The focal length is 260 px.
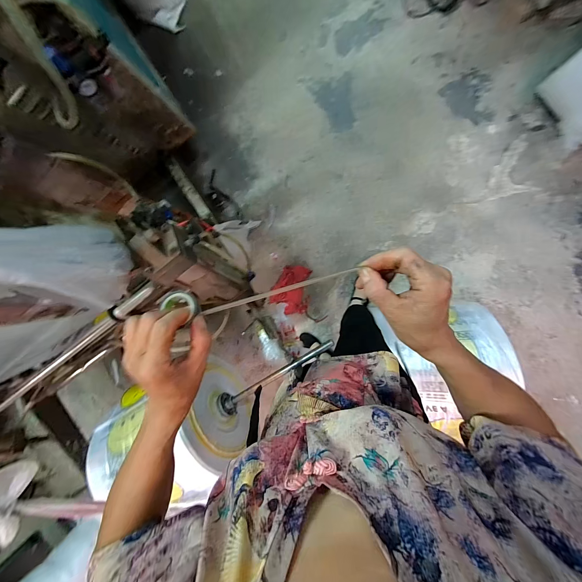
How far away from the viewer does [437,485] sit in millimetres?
224

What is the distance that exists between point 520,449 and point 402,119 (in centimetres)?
141.9

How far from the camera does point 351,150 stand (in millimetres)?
1257

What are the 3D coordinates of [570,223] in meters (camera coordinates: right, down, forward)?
(1.324, -0.321, 1.224)

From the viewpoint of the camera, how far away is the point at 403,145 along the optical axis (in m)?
1.267

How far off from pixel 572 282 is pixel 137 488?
179.4 cm

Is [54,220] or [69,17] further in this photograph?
[69,17]

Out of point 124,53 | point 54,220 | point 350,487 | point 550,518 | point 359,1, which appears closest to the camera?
point 550,518

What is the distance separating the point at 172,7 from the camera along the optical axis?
1.290 m

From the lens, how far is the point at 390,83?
1206mm

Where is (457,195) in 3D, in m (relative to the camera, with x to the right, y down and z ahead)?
(0.787, -0.450, 1.224)

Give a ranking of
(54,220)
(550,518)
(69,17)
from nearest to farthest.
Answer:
1. (550,518)
2. (54,220)
3. (69,17)

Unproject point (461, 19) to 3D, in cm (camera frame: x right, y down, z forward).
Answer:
(77.9, -124.0, 117.8)

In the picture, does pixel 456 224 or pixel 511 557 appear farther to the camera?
pixel 456 224

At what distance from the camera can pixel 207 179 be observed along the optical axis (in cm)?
135.9

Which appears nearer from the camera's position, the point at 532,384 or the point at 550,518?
the point at 550,518

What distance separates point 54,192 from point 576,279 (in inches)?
81.18

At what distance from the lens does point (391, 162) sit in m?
1.313

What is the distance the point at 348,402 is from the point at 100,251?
48.5cm

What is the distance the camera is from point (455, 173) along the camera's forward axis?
4.165 ft

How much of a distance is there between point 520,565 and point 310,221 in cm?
127.1

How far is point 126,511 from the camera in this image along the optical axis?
0.299m

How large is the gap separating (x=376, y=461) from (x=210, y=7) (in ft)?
6.546
